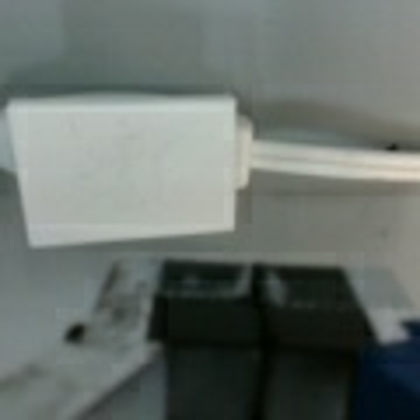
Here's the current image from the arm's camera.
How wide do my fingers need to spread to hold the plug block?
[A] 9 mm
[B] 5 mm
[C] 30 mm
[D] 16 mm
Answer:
C
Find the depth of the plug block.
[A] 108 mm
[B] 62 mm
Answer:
A
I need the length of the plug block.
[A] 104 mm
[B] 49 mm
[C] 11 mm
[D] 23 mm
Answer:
B
